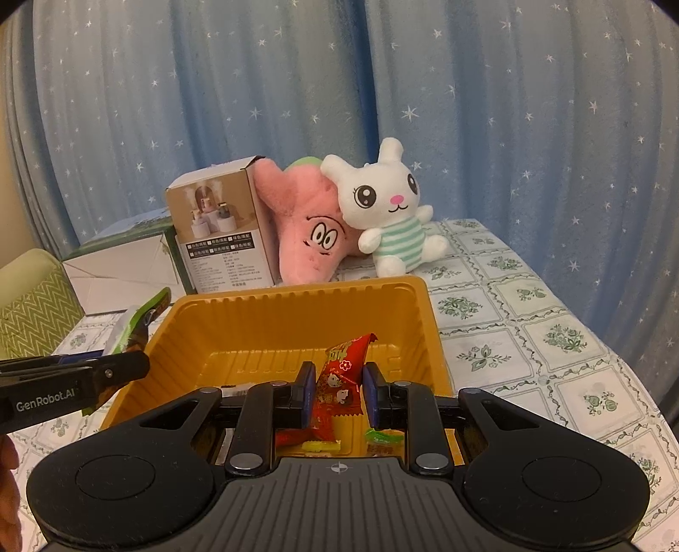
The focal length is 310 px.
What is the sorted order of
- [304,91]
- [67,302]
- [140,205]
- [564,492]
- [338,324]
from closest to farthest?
[564,492], [338,324], [304,91], [140,205], [67,302]

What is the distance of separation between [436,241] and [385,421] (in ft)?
1.185

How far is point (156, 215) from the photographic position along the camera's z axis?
0.512m

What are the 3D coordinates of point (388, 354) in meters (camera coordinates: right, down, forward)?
(0.049, 0.060, 0.309)

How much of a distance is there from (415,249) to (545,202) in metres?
0.409

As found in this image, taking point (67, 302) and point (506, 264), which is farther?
point (67, 302)

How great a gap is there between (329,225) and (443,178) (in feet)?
0.904

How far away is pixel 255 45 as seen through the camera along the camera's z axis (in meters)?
0.514

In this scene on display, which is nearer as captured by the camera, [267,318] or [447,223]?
[267,318]

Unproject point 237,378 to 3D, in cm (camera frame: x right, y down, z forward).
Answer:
(-10.6, 8.8, 31.1)

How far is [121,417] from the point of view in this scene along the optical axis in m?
0.208

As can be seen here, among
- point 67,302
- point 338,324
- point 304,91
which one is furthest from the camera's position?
point 67,302

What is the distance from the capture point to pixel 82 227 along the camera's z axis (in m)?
0.927

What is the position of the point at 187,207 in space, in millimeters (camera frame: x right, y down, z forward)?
(-216, -123, 406)

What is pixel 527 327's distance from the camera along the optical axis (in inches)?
12.06

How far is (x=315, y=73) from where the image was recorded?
47.1 cm

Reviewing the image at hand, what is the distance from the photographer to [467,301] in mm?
365

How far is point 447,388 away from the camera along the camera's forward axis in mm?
192

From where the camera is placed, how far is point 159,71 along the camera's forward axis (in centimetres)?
55.8

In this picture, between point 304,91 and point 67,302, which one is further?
point 67,302

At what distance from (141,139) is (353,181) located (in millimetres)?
677

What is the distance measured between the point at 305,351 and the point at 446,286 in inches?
7.95

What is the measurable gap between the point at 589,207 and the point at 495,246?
316 millimetres
